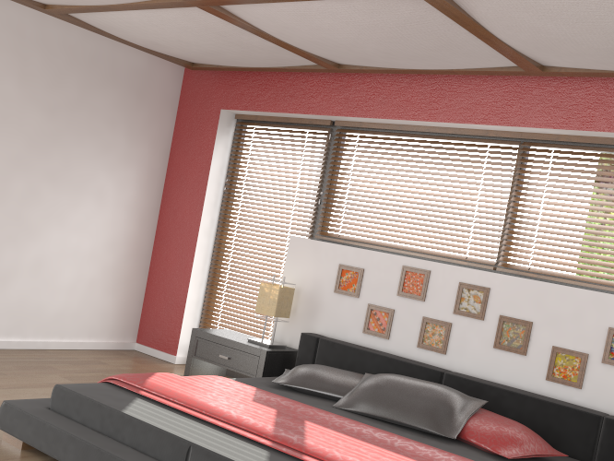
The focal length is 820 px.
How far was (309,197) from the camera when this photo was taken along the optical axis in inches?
245

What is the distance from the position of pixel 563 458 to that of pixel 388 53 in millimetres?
2412

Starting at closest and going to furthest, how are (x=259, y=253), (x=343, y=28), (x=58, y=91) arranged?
1. (x=343, y=28)
2. (x=58, y=91)
3. (x=259, y=253)

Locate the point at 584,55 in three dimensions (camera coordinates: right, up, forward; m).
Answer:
(1.37, 0.86, 4.22)

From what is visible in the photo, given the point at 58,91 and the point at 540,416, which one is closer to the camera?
the point at 540,416

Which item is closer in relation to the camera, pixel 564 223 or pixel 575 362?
pixel 575 362

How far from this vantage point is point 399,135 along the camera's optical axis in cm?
582

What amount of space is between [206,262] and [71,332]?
48.3 inches

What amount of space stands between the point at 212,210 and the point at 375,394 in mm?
2735

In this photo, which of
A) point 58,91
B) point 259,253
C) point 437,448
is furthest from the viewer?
point 259,253

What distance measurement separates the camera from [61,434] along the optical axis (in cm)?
344

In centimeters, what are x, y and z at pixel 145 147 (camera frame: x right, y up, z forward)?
(-133, 68, 668)

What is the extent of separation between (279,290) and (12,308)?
2008 mm

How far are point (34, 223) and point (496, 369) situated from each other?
3.40 meters

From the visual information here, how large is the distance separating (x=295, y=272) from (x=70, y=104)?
6.87 ft

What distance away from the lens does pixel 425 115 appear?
5.52 m

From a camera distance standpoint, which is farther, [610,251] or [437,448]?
[610,251]

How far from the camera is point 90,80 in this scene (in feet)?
20.2

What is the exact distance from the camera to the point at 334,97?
5972mm

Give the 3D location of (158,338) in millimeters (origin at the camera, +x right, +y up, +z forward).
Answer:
(-1244, -905, 6733)

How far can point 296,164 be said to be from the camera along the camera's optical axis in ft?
20.7

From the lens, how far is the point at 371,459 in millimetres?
3313

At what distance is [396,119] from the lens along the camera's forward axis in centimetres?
565
